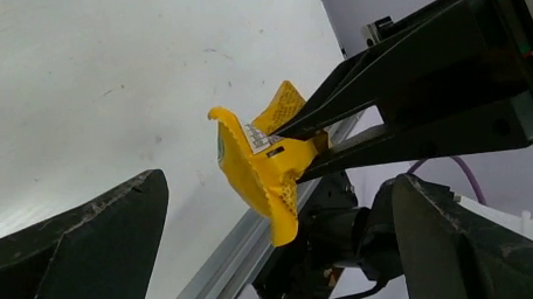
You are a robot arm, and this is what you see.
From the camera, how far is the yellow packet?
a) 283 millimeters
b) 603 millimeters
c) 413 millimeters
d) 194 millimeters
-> d)
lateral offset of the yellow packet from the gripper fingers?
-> 8 millimeters left
